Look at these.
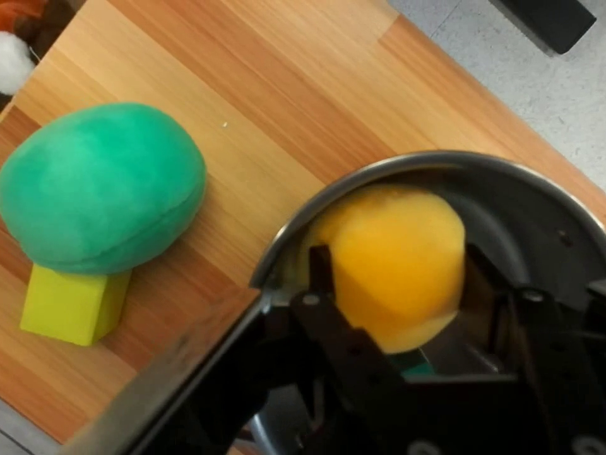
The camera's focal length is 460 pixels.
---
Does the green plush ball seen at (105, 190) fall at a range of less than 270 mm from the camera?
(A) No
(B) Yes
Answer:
B
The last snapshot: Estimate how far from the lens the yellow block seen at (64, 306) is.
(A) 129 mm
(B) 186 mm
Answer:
B
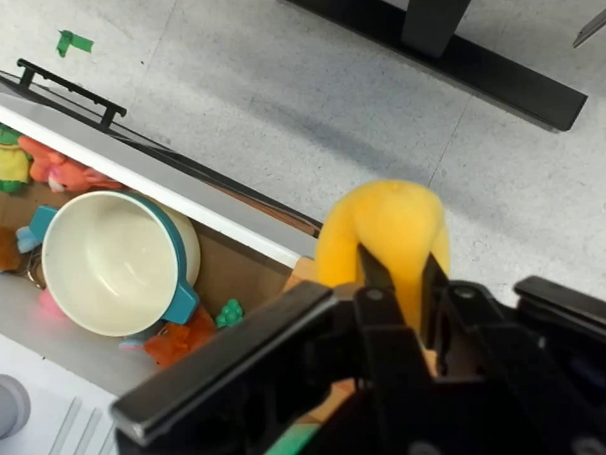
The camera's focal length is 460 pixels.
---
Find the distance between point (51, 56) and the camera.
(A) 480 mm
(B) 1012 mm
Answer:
B
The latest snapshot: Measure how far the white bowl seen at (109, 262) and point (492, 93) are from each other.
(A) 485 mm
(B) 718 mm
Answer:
B
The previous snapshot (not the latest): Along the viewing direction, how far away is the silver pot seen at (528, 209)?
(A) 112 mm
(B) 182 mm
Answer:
B
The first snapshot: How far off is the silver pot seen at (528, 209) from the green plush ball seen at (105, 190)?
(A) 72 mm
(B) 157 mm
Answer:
B
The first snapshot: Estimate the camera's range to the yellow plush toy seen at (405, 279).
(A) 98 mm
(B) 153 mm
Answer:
B
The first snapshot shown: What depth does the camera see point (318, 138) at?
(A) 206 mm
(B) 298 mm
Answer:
A
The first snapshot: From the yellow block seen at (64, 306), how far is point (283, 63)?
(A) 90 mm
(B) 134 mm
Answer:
B
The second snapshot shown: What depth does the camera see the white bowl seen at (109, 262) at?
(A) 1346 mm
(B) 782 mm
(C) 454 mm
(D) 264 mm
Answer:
C
